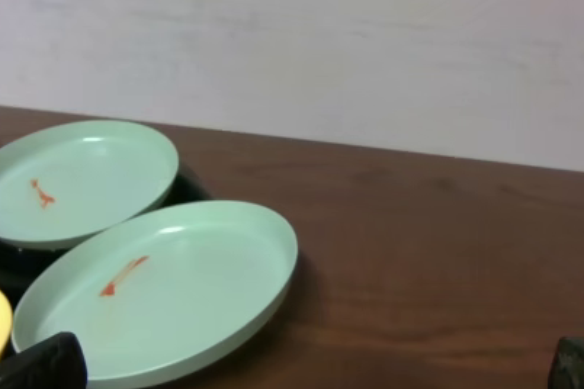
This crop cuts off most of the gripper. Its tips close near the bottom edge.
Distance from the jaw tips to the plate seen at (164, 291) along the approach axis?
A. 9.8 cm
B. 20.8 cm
B
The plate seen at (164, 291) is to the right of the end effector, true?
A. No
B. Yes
A
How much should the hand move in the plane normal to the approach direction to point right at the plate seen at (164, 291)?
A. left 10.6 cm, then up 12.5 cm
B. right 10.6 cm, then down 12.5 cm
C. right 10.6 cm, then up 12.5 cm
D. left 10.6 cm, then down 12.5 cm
D
